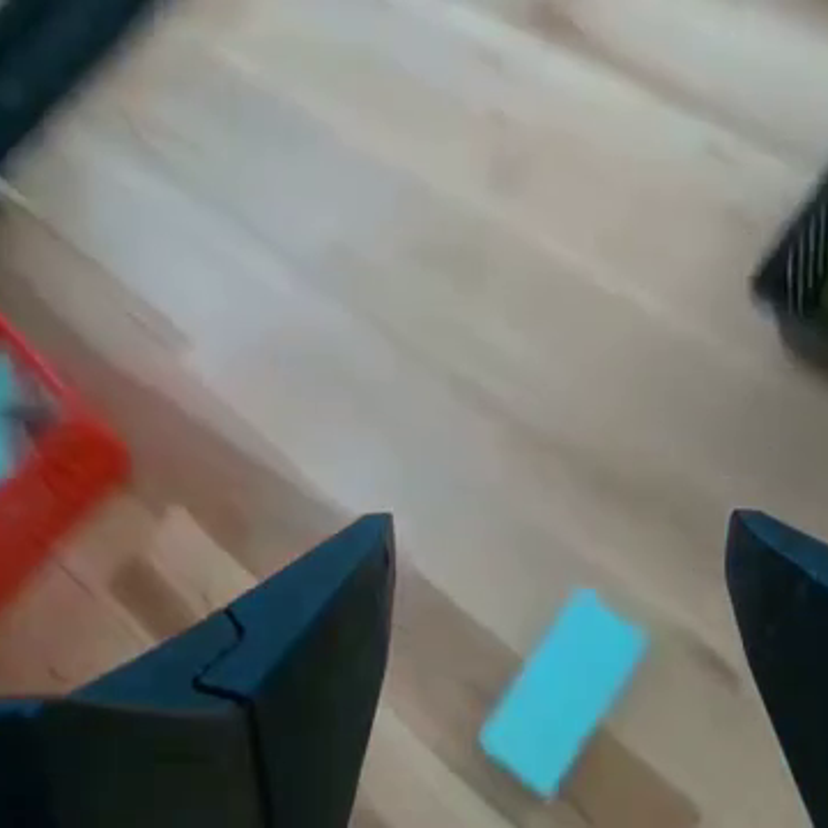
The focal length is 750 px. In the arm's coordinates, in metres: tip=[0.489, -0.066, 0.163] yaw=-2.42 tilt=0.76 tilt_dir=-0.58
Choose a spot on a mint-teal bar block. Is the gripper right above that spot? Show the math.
Mint-teal bar block: pixel (573, 677)
Spot straight below the gripper: (650, 634)
Gap right in the image ≈ -0.025 m
Gap up in the image ≈ -0.014 m
Image right, in the arm's axes = (cos(yaw), sin(yaw)) = (cos(-2.42), sin(-2.42)) = (-0.751, -0.661)
Image up, in the arm's axes = (-sin(yaw), cos(yaw)) = (0.661, -0.751)
Move = gap right * image right + gap up * image up = -0.025 * (-0.751, -0.661) + (-0.014) * (0.661, -0.751) = (0.010, 0.027) m
Target = tip + move = (0.489, -0.066) + (0.010, 0.027) = (0.499, -0.039) m
Distance to move = sqrt(0.010^2 + 0.027^2) = 0.029 m
Lined up (within 0.02 m)? 0.029 >= 0.02, so no
